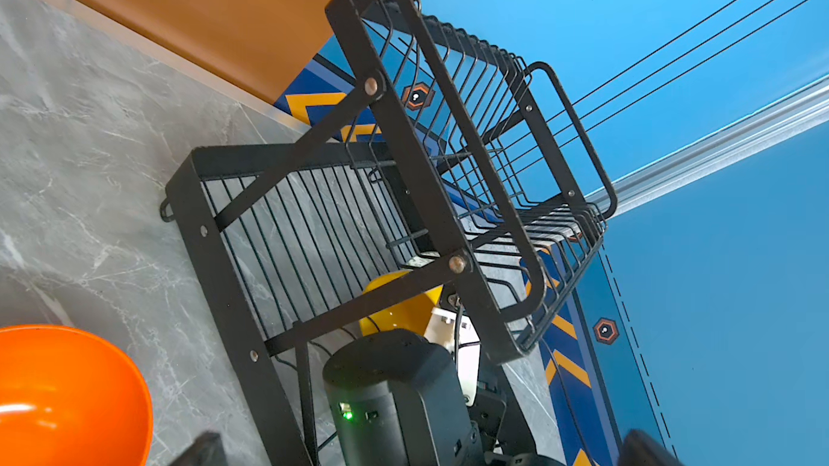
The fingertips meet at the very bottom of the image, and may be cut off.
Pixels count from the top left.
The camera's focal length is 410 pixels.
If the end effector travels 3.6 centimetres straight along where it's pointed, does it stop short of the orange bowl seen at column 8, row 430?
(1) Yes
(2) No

1

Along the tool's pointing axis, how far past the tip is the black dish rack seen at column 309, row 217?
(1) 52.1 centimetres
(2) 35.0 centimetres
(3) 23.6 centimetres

2

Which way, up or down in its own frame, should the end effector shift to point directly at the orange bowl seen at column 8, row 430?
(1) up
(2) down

2

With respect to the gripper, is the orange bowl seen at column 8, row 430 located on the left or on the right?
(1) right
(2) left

2

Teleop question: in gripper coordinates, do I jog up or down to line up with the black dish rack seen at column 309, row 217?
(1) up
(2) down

2

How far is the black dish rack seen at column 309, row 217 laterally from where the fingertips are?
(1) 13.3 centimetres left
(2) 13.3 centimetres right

1

